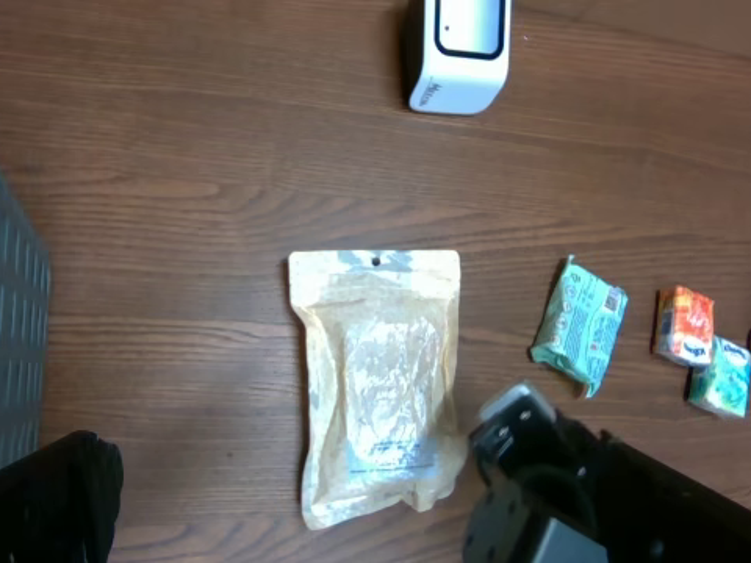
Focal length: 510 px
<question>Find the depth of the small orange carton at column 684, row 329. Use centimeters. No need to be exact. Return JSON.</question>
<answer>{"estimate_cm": 53}</answer>
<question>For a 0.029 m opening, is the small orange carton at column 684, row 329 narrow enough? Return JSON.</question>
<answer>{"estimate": false}</answer>
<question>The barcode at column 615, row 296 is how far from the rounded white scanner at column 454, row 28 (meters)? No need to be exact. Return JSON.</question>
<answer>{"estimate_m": 0.31}</answer>
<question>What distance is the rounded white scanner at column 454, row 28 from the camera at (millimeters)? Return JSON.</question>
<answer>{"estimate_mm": 467}</answer>
